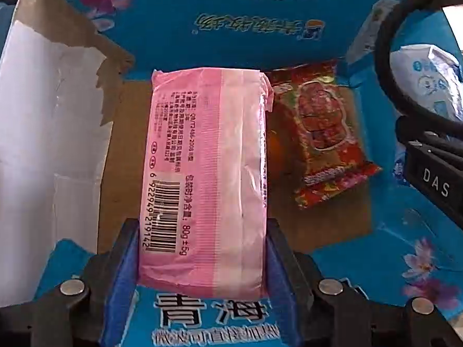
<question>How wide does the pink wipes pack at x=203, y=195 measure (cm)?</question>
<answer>4.5 cm.</answer>
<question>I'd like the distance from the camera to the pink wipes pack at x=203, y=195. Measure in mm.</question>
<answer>113 mm.</answer>
